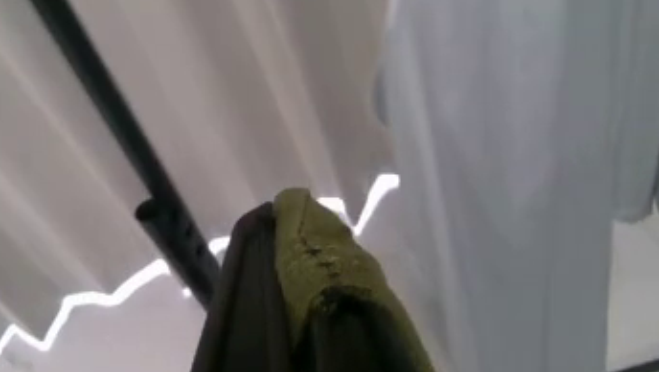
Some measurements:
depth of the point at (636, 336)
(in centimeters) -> roughly 109.4 centimeters
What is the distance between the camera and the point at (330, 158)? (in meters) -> roughly 1.323 meters
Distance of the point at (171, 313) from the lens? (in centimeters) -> roughly 134.6 centimeters
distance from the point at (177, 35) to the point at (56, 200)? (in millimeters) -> roughly 436 millimeters
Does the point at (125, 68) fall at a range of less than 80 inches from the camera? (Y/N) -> Y
